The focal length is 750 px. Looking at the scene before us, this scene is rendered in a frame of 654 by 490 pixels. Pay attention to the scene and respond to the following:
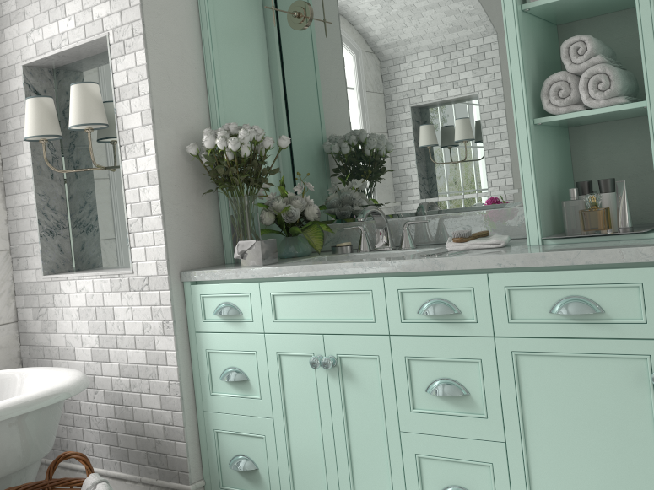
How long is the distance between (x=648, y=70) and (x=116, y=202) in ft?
8.21

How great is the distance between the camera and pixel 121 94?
3.35 meters

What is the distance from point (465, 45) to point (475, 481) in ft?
5.85

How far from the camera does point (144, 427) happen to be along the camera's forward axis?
11.4ft

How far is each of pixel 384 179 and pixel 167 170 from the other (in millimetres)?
1004

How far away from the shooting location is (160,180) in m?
3.28

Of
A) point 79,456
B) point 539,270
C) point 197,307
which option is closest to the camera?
point 539,270

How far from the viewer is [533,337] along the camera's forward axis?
2436 millimetres

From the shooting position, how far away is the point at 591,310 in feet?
7.51

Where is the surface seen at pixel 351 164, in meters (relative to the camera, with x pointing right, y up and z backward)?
(0.12, 0.39, -3.62)

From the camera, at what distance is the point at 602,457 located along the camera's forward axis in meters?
2.34

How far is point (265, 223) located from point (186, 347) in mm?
669

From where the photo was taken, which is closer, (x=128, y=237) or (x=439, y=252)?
(x=439, y=252)

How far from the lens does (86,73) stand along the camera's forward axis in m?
3.77

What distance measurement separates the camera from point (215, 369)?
3.28m

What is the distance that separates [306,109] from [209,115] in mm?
504

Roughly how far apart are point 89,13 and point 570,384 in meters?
2.64

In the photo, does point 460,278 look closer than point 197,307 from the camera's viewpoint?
Yes

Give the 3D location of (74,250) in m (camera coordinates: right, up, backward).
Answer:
(-1.34, -0.03, -3.96)

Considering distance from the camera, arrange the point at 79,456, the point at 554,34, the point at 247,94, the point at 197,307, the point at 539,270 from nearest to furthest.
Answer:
the point at 539,270, the point at 79,456, the point at 554,34, the point at 197,307, the point at 247,94

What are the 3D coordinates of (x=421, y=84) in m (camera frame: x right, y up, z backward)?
(0.43, 0.73, -3.36)

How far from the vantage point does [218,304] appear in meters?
3.24

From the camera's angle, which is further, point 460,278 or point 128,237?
point 128,237
